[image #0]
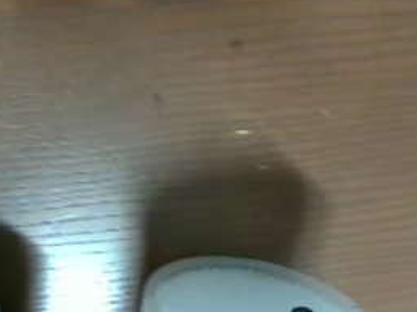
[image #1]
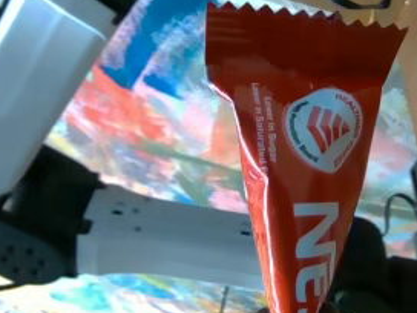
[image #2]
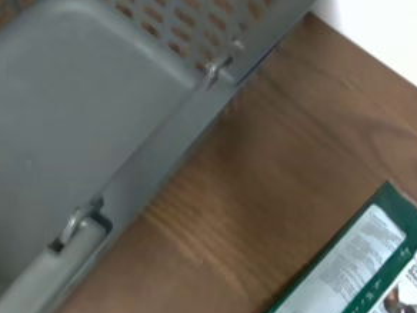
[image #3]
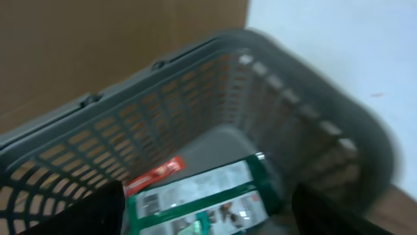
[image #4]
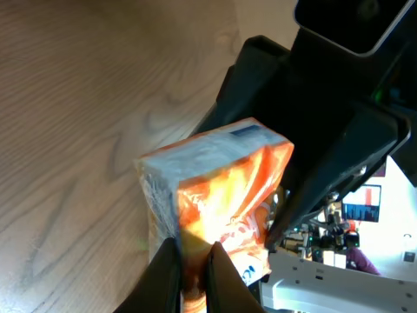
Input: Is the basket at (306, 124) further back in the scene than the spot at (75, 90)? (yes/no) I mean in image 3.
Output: No
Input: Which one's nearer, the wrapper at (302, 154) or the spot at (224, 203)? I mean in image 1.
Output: The wrapper at (302, 154)
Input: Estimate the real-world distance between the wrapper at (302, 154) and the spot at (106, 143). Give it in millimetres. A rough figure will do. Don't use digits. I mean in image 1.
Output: One thousand one hundred forty-nine millimetres
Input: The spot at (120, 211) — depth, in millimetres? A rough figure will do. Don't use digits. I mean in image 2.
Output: Two hundred millimetres
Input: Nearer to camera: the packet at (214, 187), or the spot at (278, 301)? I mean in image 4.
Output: The packet at (214, 187)
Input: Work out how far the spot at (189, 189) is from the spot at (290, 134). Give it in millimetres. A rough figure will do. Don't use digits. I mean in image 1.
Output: One thousand one hundred ninety-seven millimetres
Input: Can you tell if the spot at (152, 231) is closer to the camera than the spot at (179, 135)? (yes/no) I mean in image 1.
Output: Yes
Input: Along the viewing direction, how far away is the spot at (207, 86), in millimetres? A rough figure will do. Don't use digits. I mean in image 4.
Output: Five hundred ninety-two millimetres
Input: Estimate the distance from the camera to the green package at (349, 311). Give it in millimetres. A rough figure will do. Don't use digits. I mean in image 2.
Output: Four hundred forty-five millimetres
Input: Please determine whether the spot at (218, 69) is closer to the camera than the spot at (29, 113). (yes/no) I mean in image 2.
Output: Yes
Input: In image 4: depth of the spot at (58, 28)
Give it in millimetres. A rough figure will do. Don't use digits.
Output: Two hundred seventy-nine millimetres
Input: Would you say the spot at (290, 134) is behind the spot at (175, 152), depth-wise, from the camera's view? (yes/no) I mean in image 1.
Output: No
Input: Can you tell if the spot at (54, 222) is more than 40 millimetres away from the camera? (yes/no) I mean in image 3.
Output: Yes
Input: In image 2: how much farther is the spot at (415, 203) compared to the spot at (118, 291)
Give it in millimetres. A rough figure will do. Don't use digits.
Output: Eighty-two millimetres
